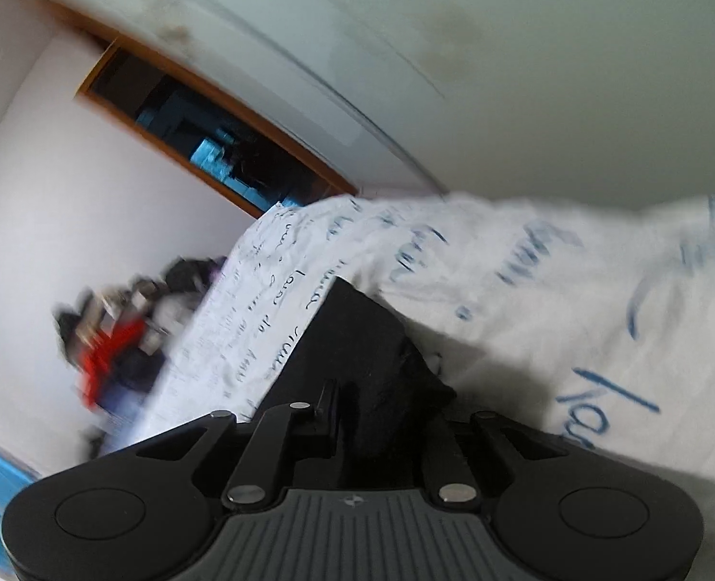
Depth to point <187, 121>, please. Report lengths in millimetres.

About 3225mm.

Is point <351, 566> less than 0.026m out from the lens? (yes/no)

No

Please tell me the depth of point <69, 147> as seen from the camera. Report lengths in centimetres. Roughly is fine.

Approximately 188cm.

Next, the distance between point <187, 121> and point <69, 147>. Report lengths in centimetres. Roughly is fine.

My estimate is 156cm.

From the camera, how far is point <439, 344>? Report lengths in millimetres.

It's 114mm away.

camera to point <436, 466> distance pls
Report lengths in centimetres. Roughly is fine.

I'd say 6cm.

